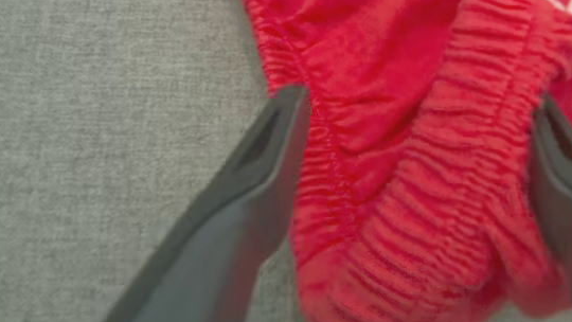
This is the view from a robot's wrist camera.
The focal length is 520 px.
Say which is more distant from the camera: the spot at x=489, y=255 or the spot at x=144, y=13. spot at x=144, y=13
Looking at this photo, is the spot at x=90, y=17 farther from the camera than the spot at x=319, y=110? Yes
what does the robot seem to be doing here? Grasping or handling a piece of fabric
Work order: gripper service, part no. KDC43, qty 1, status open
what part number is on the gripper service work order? KDC43
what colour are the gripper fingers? They're dark grey.
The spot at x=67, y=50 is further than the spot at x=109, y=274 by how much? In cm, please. 2.3
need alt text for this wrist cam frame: A gripper's two fingers reach over gathered fabric lying on a woven-looking surface.
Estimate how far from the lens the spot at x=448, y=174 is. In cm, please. 9.6
